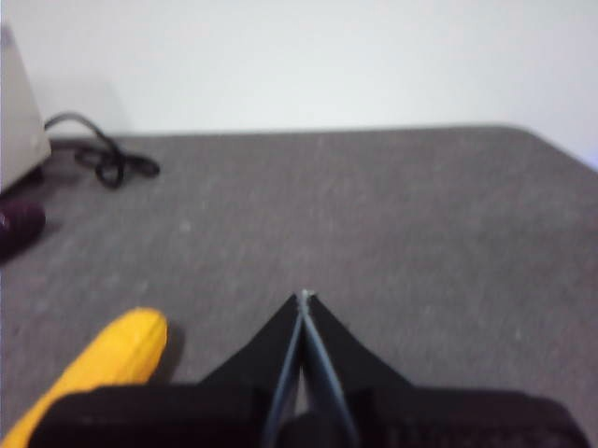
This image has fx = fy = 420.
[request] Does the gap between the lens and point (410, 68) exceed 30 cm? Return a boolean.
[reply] true
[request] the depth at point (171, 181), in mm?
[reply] 572 mm
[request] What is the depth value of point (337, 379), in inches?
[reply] 3.2 in
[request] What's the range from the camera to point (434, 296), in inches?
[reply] 13.9 in
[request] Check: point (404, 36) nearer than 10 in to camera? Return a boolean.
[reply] false
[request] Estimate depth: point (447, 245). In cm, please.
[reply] 42.0 cm
